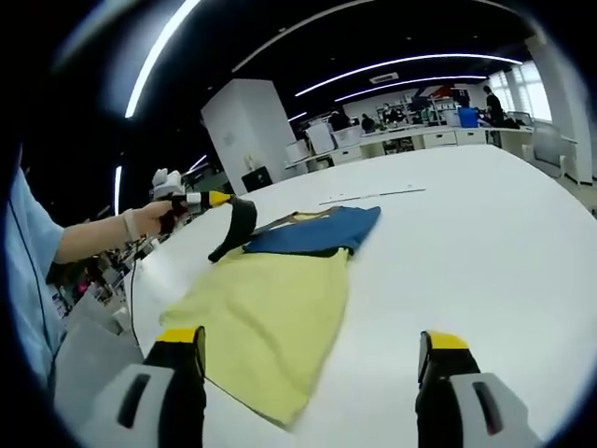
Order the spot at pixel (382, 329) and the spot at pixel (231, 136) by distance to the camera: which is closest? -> the spot at pixel (382, 329)
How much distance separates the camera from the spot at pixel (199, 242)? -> 74.5 centimetres
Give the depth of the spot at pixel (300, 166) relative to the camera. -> 300.9 centimetres
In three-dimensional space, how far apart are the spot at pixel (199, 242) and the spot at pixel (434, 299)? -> 83.1 centimetres
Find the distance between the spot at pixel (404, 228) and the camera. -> 29.4 centimetres
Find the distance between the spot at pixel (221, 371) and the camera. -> 16.9 centimetres
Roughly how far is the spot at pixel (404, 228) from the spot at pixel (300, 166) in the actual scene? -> 295.7 centimetres
